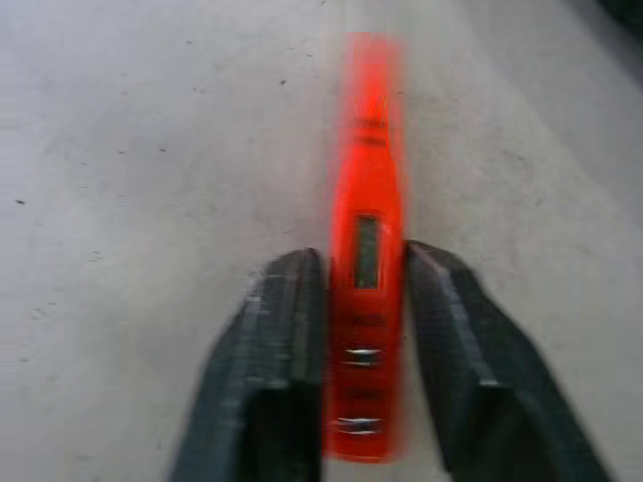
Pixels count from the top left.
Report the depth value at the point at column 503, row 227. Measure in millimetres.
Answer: 105 millimetres
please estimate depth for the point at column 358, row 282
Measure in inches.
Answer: 3.8 inches
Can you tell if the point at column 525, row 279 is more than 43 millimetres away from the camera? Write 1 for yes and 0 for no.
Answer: 1
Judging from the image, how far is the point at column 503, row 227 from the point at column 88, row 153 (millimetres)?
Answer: 112 millimetres
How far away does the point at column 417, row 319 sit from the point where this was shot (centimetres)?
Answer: 9.7 centimetres
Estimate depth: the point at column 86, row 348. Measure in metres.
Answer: 0.092 metres
